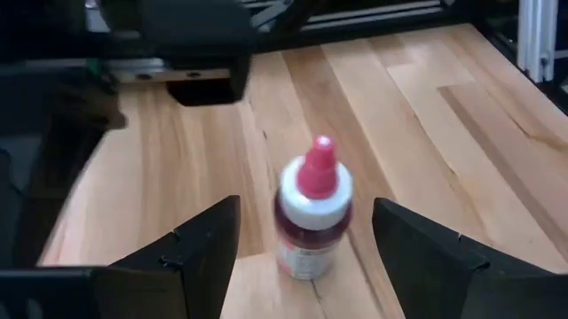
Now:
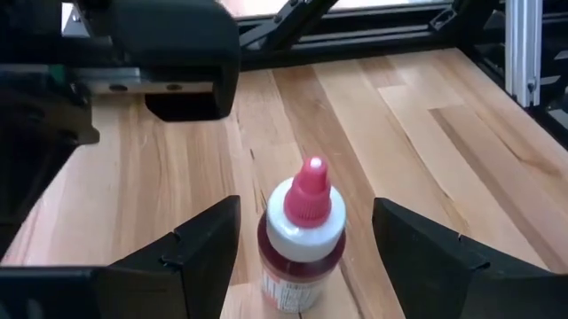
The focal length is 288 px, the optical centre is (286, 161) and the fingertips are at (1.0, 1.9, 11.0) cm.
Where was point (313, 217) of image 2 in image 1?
[323, 189]
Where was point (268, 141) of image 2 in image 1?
[280, 122]
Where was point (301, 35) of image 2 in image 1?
[310, 16]
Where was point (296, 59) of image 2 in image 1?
[306, 40]
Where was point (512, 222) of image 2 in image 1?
[517, 198]
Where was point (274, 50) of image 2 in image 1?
[284, 31]
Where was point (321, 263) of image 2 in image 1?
[331, 231]
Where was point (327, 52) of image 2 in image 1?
[336, 32]
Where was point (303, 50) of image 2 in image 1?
[313, 30]
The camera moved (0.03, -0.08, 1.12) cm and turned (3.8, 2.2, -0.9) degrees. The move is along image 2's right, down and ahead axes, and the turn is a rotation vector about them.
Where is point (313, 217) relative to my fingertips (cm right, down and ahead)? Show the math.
Same point in image 1: (323, 189)
Lens distortion: small
With the camera's turn undone = (323, 189) rotated by (-3.8, -2.2, 0.9) degrees = (311, 209)
Parallax in y = 209 − 217 = -8 px, too small to triangulate
Depth by eye ≈ 10.4 cm
Right of the camera = (x − centre x) × depth / focal length = (313 − 286) × 10.4 / 288 = 1.0 cm
Down from the camera = (y − centre y) × depth / focal length = (217 − 161) × 10.4 / 288 = 2.0 cm
From the fingertips = (right, down, depth) − fingertips = (1.0, 2.0, 10.4) − (1.0, 1.9, 11.0) = (0.0, 0.1, -0.6) cm
Between the fingers? yes
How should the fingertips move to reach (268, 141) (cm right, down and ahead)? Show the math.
Same point in image 1: (280, 122)
Lens distortion: small
With the camera's turn undone = (280, 122) rotated by (-3.8, -2.2, 0.9) degrees = (269, 141)
Parallax in x = 269 − 268 = 1 px, too small to triangulate
Depth by eye ≈ 24.1 cm
Right of the camera = (x − centre x) × depth / focal length = (268 − 286) × 24.1 / 288 = -1.5 cm
Down from the camera = (y − centre y) × depth / focal length = (141 − 161) × 24.1 / 288 = -1.7 cm
From the fingertips = (right, down, depth) − fingertips = (-1.5, -1.7, 24.1) − (1.0, 1.9, 11.0) = (-2.5, -3.6, 13.1) cm
Between the fingers? no
